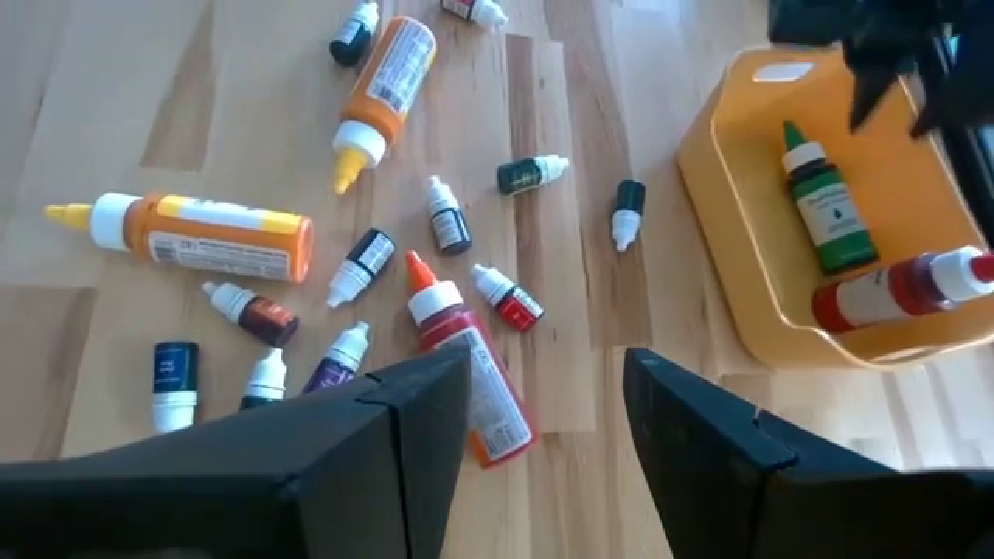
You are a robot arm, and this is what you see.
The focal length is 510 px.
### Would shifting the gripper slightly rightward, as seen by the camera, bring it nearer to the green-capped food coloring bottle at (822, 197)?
yes

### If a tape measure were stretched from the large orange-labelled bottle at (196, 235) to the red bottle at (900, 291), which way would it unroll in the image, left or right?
right

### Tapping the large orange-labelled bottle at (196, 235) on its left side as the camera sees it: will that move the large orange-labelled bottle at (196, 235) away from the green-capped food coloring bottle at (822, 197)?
no

